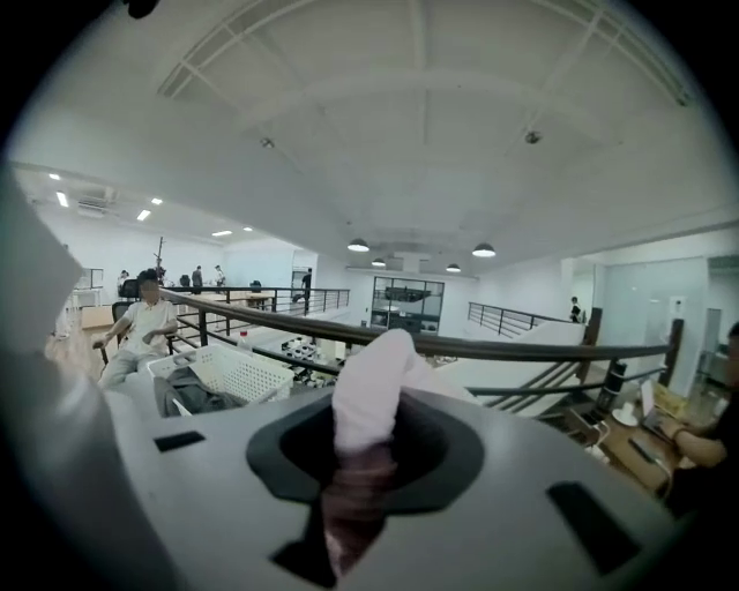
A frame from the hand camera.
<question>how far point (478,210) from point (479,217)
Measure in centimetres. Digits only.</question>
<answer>25.1</answer>
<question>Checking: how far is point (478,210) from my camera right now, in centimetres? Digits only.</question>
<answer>338.7</answer>
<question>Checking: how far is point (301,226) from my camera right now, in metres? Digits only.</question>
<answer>3.828</answer>
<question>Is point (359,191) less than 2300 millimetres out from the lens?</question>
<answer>nope</answer>
